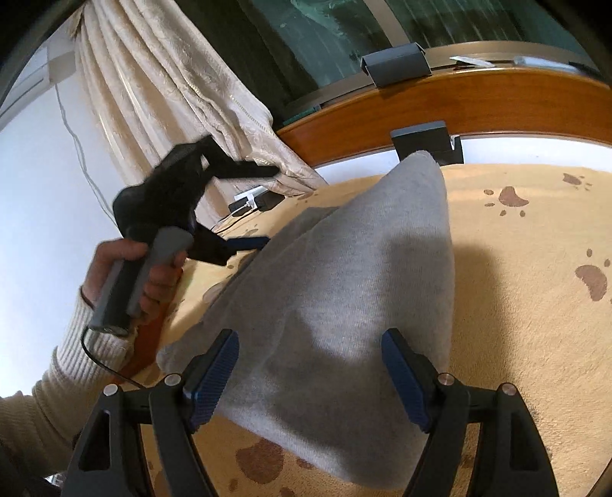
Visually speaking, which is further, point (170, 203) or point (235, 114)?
point (235, 114)

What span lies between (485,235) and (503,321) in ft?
0.32

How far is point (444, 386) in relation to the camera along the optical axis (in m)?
0.06

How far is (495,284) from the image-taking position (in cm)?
13.4

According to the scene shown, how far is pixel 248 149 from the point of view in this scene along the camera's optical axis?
1.543ft

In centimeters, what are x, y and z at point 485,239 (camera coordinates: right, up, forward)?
(16.0, 2.8, 17.0)

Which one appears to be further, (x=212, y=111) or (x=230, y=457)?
(x=212, y=111)

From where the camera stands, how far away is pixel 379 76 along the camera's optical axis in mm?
239

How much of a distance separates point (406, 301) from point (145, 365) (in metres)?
0.37

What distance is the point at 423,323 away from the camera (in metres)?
0.11

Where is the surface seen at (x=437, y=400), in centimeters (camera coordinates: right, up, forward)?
(4.2, -4.3, 6.0)

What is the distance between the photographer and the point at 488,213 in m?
0.19

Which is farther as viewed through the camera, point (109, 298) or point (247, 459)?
point (109, 298)

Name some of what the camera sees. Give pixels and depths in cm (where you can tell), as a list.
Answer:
- cream blanket [516,344]
- curtain [183,99]: 38.9 cm

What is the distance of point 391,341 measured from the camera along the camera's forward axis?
3.81 inches

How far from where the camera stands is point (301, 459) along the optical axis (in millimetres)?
107

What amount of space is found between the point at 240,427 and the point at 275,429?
0.189 ft

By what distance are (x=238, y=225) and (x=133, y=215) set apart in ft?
1.33
